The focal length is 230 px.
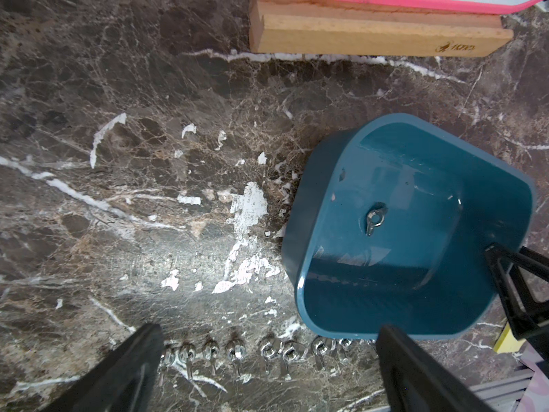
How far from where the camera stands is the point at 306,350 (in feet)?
0.903

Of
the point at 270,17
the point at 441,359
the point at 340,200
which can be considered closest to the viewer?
the point at 270,17

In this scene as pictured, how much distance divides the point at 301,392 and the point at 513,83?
429 millimetres

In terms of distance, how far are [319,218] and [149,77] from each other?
5.73 inches

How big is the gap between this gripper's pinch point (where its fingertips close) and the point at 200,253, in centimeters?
12.3

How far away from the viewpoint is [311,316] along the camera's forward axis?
178 millimetres

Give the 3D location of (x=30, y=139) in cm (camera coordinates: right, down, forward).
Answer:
(-15.6, -4.0, 14.3)

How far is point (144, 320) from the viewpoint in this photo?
0.654ft

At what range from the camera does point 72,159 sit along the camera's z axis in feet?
0.501

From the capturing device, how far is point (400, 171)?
24.6cm

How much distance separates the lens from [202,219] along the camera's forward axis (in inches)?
7.60

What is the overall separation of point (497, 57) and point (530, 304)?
0.245 m

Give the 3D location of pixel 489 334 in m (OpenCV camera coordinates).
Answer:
(0.378, 0.212, 0.416)

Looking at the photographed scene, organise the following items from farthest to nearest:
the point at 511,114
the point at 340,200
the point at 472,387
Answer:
the point at 472,387 > the point at 511,114 > the point at 340,200

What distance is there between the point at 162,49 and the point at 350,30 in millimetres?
121

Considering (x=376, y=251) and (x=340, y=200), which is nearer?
(x=340, y=200)

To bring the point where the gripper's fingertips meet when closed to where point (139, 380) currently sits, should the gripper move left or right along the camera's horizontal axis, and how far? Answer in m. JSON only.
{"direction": "left", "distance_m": 0.045}

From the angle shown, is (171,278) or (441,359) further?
(441,359)

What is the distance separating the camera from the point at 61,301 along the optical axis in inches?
6.81

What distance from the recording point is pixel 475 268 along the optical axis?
0.265 m

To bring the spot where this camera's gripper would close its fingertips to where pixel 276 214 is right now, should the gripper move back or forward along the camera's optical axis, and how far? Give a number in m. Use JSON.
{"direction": "forward", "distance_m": 0.120}

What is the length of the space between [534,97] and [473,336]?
349 millimetres

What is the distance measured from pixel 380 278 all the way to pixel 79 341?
302 millimetres

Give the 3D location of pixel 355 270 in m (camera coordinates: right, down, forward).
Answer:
(0.091, 0.068, 0.262)

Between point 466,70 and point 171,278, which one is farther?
point 466,70

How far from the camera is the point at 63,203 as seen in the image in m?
0.157

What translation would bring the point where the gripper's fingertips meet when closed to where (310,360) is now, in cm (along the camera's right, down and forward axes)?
(4.5, 12.6, 18.7)
